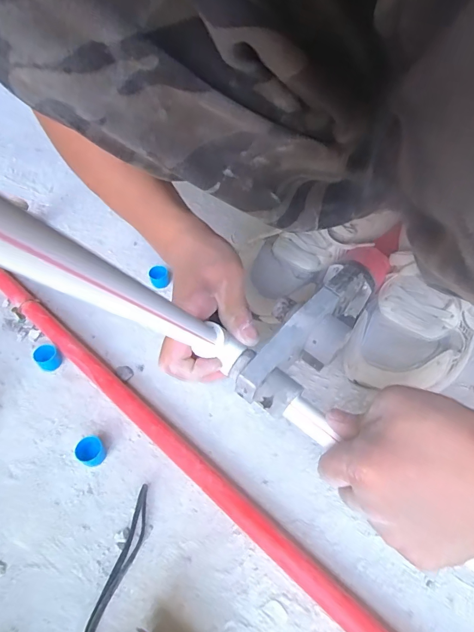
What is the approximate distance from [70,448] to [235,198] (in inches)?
11.07

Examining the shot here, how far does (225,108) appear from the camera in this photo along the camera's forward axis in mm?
184

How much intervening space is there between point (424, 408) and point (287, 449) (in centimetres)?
16.1

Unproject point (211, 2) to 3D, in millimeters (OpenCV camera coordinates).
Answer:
(-9, -114, 139)

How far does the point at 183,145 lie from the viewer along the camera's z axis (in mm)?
214

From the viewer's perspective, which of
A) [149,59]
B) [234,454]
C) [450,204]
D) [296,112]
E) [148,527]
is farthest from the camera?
[234,454]

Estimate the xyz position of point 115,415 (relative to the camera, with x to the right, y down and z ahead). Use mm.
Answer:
(-123, 100, 383)

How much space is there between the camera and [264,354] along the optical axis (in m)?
0.311

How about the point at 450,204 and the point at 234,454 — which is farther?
the point at 234,454

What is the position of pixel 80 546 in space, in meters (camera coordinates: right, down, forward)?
(-0.129, 0.190, 0.314)

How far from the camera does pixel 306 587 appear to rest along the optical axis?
0.281m

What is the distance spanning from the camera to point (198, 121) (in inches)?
7.70

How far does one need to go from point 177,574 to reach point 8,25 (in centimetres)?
35.4

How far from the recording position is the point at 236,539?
0.315m

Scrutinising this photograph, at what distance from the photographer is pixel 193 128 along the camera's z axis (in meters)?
0.202

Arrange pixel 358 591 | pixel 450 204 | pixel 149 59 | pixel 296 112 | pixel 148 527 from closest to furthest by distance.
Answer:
pixel 450 204
pixel 149 59
pixel 296 112
pixel 358 591
pixel 148 527

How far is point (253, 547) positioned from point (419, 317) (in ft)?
0.849

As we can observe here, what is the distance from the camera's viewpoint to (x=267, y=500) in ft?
1.091

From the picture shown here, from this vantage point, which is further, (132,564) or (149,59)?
(132,564)

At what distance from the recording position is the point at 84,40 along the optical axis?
149mm

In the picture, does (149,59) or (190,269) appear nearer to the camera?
(149,59)

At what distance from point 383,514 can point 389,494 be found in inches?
0.55

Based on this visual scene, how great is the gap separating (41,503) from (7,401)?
0.372ft
